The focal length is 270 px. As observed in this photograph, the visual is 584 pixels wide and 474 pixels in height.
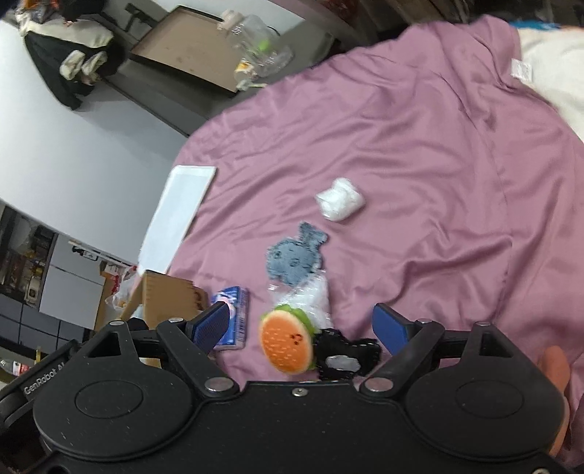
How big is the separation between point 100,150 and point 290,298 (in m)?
1.600

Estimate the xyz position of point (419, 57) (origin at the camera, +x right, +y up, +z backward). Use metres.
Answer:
(0.165, 0.255, -0.288)

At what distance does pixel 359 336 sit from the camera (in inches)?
8.54

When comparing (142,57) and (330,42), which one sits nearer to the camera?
(330,42)

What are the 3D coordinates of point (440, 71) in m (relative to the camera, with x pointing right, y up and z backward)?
(0.175, 0.212, -0.259)

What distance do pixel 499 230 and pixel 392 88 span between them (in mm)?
243

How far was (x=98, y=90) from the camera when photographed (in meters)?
1.115

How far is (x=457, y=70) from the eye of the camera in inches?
8.91

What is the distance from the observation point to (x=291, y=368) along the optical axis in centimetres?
20.9

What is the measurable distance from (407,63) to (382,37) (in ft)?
1.877

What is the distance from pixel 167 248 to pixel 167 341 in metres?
0.517

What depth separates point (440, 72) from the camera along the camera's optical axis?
10.17 inches

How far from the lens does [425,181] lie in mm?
234

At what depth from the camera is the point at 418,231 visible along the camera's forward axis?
0.221 m

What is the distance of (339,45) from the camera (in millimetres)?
554

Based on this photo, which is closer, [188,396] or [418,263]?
[188,396]

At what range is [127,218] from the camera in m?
1.371

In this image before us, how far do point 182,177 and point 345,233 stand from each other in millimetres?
502

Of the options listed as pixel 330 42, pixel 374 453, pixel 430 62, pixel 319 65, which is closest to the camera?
pixel 374 453

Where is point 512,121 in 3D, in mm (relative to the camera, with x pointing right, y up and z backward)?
(207, 116, -186)

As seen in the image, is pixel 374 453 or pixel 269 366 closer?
pixel 374 453

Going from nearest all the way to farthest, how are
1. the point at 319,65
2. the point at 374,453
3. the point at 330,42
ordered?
1. the point at 374,453
2. the point at 319,65
3. the point at 330,42

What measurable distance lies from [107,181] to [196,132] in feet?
3.285
